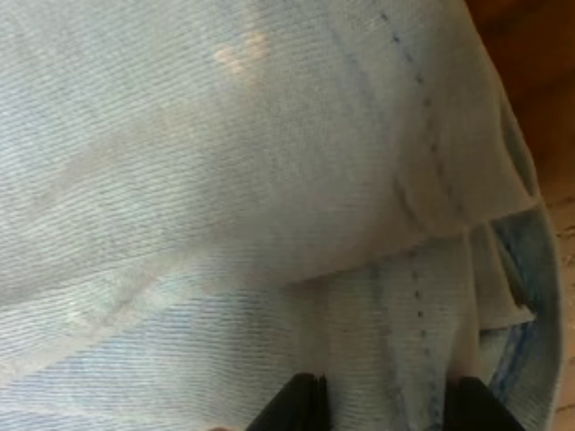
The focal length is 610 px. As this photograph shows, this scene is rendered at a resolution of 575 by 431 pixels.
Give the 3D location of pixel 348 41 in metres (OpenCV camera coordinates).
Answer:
(0.009, -0.024, 0.083)

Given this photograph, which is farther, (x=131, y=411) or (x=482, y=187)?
(x=131, y=411)

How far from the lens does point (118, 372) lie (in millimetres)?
120

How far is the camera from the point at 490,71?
0.081 meters

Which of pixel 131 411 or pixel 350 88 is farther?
pixel 131 411

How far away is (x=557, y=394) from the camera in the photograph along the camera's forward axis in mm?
105

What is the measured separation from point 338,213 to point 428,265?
0.054ft

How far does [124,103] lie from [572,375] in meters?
0.090

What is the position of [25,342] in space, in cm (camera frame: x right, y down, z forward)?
(-4.8, 2.3, 12.2)

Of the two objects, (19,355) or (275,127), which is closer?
(275,127)

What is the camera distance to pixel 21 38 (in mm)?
98

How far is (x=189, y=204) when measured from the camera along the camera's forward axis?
0.099 metres

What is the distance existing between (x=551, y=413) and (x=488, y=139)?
5.6 cm

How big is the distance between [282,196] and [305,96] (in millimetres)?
16

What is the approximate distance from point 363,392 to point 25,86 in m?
0.073

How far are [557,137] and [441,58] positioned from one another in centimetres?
2.4

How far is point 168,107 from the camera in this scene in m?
0.095

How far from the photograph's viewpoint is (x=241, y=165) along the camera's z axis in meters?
0.094

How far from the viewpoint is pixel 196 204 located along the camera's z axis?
0.098 metres

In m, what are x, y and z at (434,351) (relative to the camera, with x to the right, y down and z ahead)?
(0.024, 0.022, 0.096)

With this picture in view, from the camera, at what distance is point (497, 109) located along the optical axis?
0.274ft
